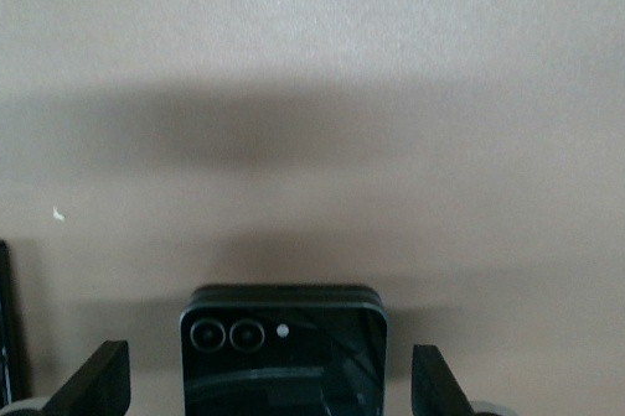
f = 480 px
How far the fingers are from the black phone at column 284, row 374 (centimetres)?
0.9 centimetres
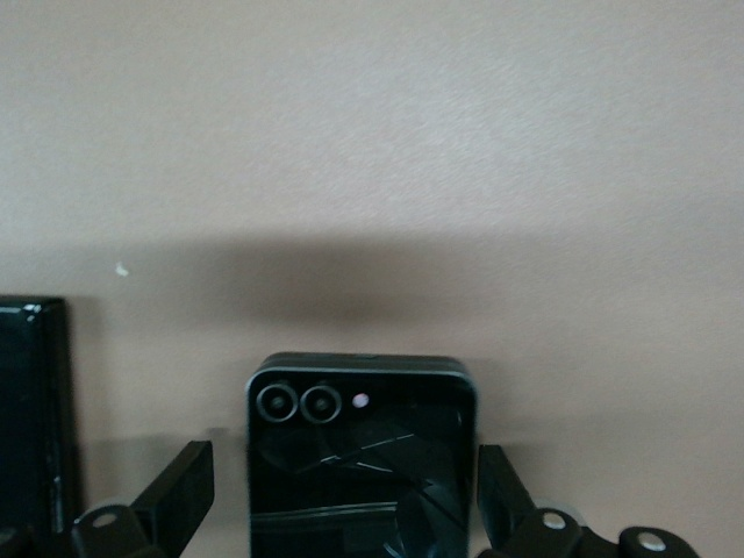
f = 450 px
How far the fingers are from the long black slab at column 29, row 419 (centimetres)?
10.3 centimetres
